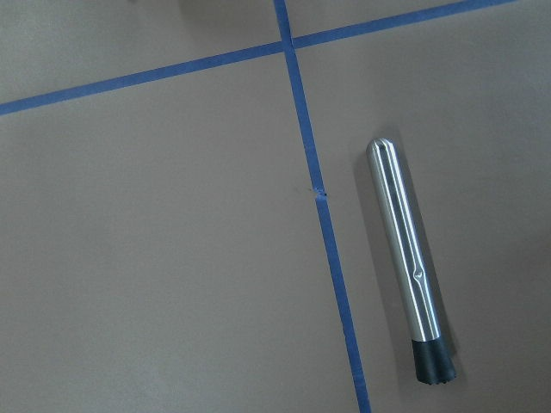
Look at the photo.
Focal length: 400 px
<question>If you stretched a string from the surface at (354, 66) straight to the surface at (417, 282), how long would it be?
A. 11 cm
B. 19 cm</question>
<answer>B</answer>
<question>What distance separates the surface at (362, 77) from the camera?
A. 17 cm
B. 35 cm</question>
<answer>B</answer>
<question>Estimate the distance that separates the surface at (164, 188) and the surface at (380, 384).
A. 26 cm
B. 8 cm
C. 14 cm</question>
<answer>A</answer>
<question>How far away does the surface at (164, 188) sit from the point where this was shot?
A. 36 cm
B. 25 cm
C. 74 cm
D. 51 cm</question>
<answer>A</answer>
<question>What's the camera depth reading for the surface at (380, 384)?
A. 82 cm
B. 35 cm
C. 54 cm
D. 125 cm</question>
<answer>B</answer>
<question>How far back from the lens is the surface at (430, 79)?
A. 75 cm
B. 35 cm</question>
<answer>B</answer>
<question>please estimate depth for the surface at (354, 66)
A. 7 cm
B. 35 cm
C. 16 cm</question>
<answer>B</answer>
<question>Depth of the surface at (421, 317) from the viewer?
A. 21 cm
B. 33 cm</question>
<answer>B</answer>
